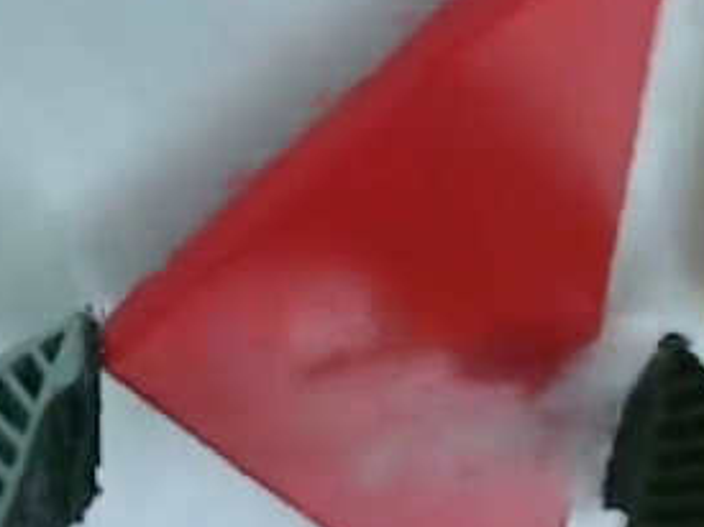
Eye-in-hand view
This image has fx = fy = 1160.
Prompt: Work out how far the spot at 298,474 is from the camera's viewpoint.
Response: 12 cm

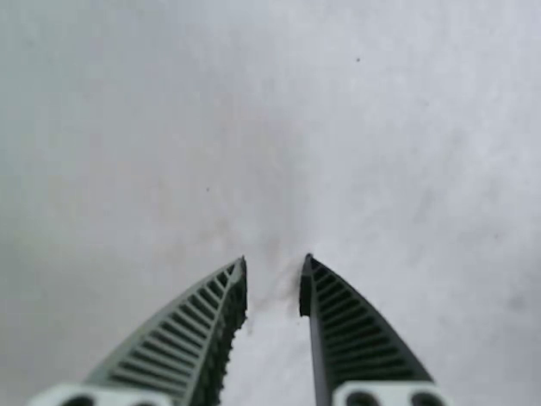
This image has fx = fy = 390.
Prompt: Work out how far the spot at 512,46 is from the camera's viewpoint.
Response: 12 cm

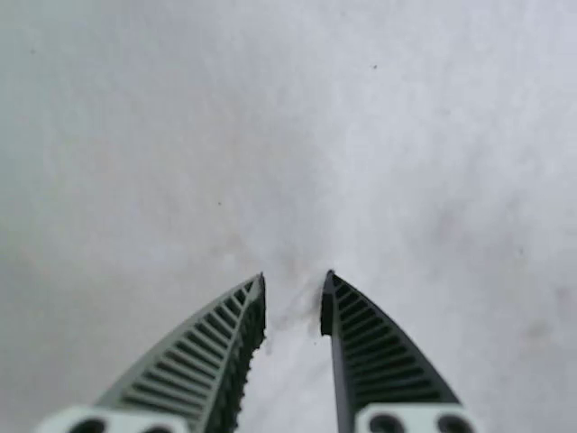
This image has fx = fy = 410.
Prompt: Work out how far the spot at 315,110 is from the camera's viewpoint.
Response: 12 cm

